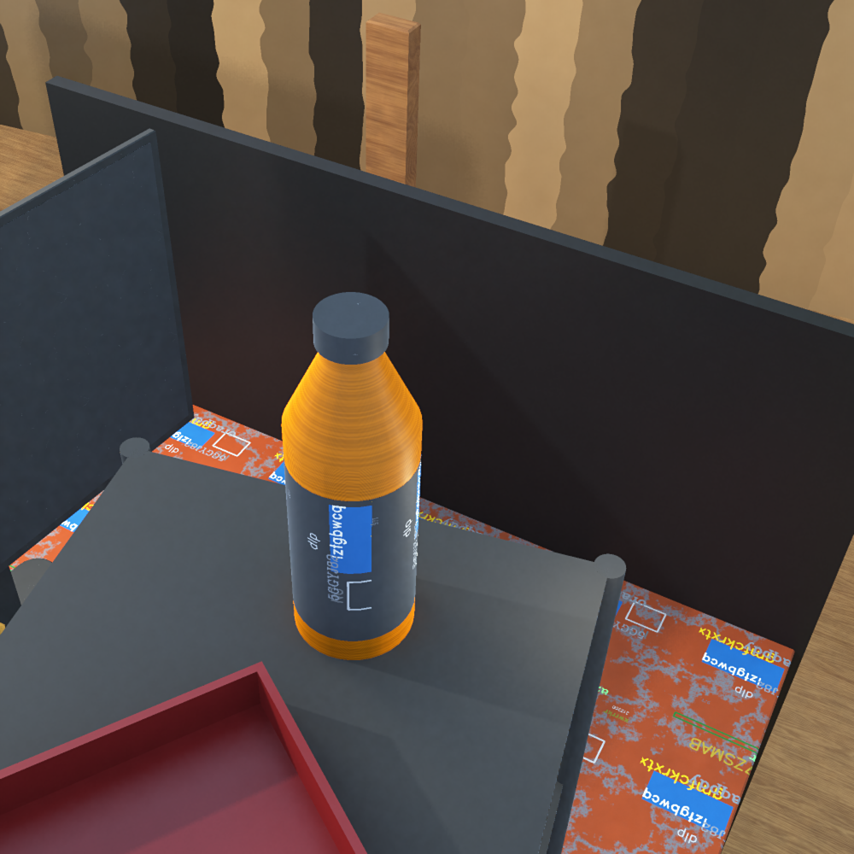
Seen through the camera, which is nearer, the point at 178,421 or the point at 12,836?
the point at 12,836

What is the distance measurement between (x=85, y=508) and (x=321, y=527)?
103.0 cm

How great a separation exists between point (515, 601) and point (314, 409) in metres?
0.18

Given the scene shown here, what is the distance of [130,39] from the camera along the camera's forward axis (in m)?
3.47

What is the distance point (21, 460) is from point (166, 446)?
0.38 m

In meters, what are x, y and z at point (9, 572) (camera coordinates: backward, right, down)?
(-1.248, -0.442, 0.154)

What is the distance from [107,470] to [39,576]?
170 millimetres

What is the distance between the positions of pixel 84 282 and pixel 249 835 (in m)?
0.77

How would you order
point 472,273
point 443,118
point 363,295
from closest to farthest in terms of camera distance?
point 363,295 → point 472,273 → point 443,118

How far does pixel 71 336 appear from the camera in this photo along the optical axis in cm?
116.5

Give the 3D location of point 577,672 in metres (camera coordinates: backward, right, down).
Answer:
(-0.564, 0.072, 0.118)

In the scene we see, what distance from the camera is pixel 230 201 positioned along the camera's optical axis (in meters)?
1.34

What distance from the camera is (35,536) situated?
4.081 ft

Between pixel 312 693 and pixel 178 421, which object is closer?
pixel 312 693

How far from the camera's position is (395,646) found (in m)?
0.57

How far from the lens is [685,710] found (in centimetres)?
127.5

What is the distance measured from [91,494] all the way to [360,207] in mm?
432

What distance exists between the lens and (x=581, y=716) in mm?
693

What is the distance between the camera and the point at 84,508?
1.46 m

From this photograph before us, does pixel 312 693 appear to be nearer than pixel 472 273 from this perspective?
Yes

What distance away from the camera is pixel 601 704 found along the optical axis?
1.28m

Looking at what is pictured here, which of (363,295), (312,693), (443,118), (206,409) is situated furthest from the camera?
(443,118)

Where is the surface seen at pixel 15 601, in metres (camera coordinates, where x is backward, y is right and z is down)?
(-1.276, -0.445, 0.189)
